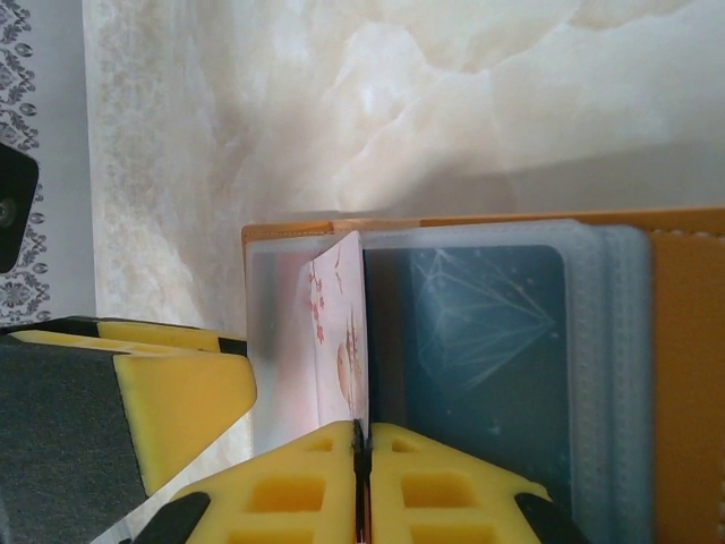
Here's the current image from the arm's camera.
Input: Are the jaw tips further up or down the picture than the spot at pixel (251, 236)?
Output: Down
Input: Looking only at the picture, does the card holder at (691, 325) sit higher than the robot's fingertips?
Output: Yes
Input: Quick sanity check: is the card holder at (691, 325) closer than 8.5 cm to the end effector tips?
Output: Yes
